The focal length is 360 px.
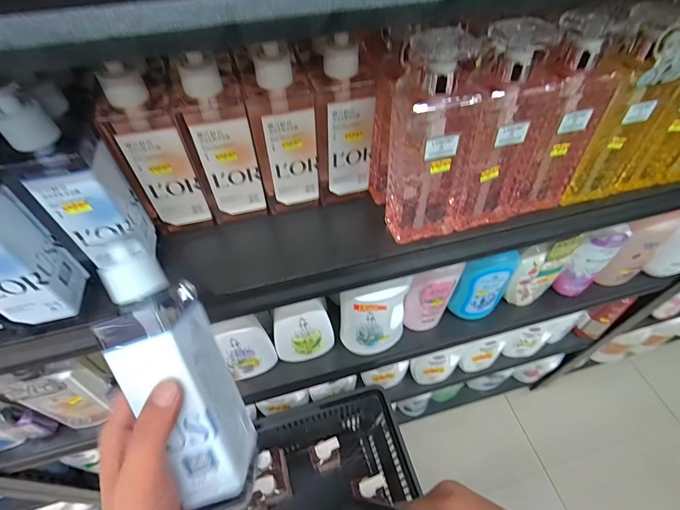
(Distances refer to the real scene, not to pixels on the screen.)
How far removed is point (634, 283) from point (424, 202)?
0.701 metres

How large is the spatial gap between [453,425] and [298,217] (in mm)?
1360

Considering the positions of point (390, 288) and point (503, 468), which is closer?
point (390, 288)

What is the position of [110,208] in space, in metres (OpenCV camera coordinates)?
(-0.216, -0.044, 0.342)

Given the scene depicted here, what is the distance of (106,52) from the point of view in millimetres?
207

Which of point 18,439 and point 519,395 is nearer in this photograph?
point 18,439

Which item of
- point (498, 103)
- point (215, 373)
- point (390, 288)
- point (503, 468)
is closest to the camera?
point (215, 373)

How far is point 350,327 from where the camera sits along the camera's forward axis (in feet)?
2.173

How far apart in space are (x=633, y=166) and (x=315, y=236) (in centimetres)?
42.9

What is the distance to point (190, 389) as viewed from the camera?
0.250m

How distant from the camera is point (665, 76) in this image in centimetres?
36.7

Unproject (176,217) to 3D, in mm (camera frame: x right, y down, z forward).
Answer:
(-201, -46, 447)

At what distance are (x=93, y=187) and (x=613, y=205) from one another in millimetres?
598

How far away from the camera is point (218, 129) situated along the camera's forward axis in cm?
36.7

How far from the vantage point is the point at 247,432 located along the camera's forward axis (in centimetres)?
30.9

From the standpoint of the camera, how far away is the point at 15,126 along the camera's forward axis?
0.921 feet

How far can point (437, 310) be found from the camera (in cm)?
69.4

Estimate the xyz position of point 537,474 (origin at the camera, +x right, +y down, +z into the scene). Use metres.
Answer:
(0.744, 0.825, 1.372)

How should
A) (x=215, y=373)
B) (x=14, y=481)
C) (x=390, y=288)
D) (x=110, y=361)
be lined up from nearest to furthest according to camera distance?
(x=110, y=361) < (x=215, y=373) < (x=390, y=288) < (x=14, y=481)

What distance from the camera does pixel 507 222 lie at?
0.464 meters

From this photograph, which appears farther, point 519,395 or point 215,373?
point 519,395

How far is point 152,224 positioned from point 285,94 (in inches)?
8.67

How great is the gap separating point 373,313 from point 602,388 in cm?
144.4
